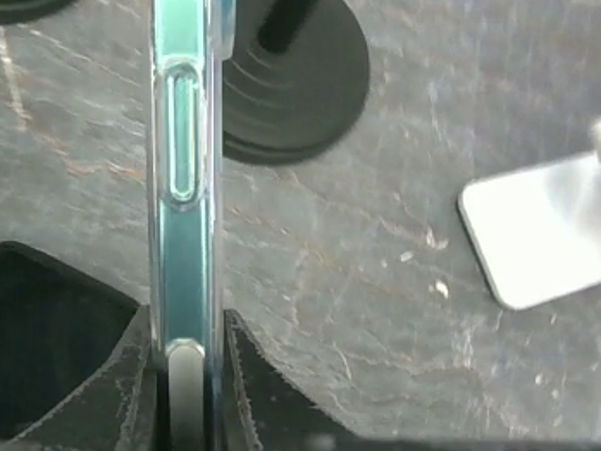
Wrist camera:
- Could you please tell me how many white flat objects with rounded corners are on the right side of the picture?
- One
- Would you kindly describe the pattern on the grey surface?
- Marble-like or stone-like veining
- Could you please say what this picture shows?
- A teal, phone-like object in a clear case is seen edge-on above a grey stone-like surface, with a round black base, a dark flat item and a white rounded-corner object around it.
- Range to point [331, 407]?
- 29.9 cm from the camera.
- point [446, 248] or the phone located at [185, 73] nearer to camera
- That would be the phone located at [185, 73].
